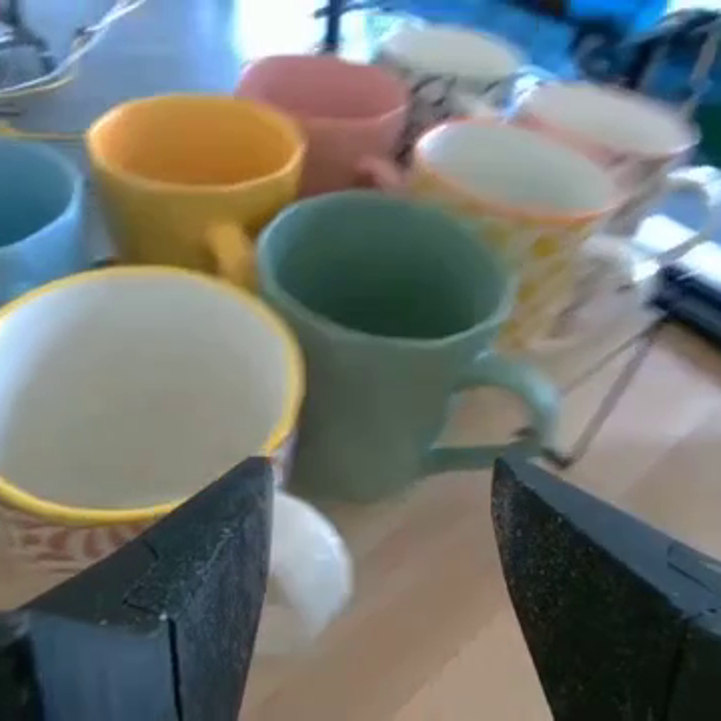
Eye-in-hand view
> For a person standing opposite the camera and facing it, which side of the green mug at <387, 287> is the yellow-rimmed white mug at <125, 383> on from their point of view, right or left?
Right.
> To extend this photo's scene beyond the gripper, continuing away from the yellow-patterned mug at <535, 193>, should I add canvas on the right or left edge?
Left.
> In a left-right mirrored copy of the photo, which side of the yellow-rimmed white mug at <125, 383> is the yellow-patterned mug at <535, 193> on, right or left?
Left.
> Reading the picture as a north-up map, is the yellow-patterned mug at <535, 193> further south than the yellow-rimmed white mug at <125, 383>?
No.
